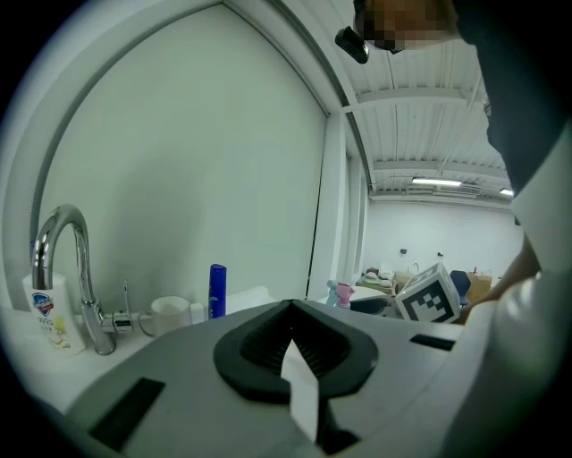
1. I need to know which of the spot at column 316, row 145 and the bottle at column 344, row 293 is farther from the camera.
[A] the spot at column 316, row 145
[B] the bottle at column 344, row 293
A
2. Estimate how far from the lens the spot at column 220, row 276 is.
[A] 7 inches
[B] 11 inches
B
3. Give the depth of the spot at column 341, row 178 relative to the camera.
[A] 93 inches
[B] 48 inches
B
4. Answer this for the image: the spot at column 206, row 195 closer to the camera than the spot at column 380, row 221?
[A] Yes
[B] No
A
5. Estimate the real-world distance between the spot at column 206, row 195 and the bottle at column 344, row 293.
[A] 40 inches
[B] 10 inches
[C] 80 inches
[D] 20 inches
D
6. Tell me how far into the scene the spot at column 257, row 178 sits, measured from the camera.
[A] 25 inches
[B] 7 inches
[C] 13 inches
A
